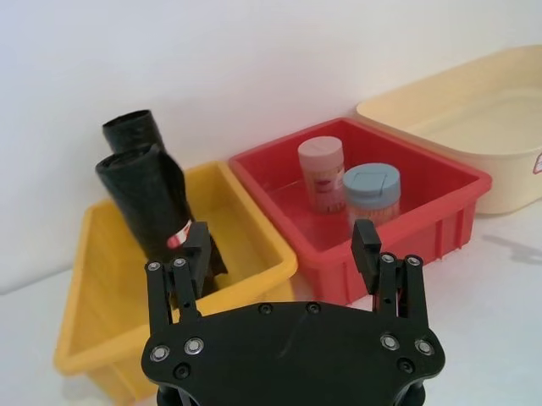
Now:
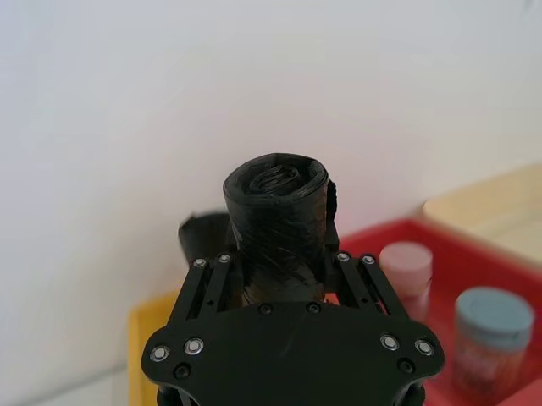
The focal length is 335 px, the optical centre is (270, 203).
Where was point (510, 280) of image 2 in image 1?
[409, 160]
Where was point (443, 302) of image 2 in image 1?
hidden
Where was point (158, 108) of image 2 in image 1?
[69, 15]
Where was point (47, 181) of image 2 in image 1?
out of view
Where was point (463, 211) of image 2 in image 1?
[401, 111]
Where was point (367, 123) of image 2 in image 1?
[290, 23]
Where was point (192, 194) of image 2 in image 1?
[121, 100]
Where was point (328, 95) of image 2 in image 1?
out of view
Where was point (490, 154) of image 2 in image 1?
[431, 52]
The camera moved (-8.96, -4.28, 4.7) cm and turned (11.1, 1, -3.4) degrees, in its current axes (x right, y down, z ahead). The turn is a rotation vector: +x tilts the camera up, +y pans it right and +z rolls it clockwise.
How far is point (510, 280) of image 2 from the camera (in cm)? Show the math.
In image 1: (409, 160)
Lens distortion: small
Corrected for the turn = (409, 160) rotated by (-11.1, -1, 3.4) degrees = (402, 233)
Parallax in x = 402 - 510 = -108 px
Pixels from centre = 402 - 270 = 132 px
Depth = (focal length * move right - pixels from centre * move ahead) / parallax = (335 * (-8.96) - 132 * 4.7) / (-108) = (-3001.6 - 620.4) / (-108) = -3622 / (-108) = 33.5 cm
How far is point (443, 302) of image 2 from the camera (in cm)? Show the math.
In image 1: hidden, so can't triangulate
Depth: about 39.3 cm
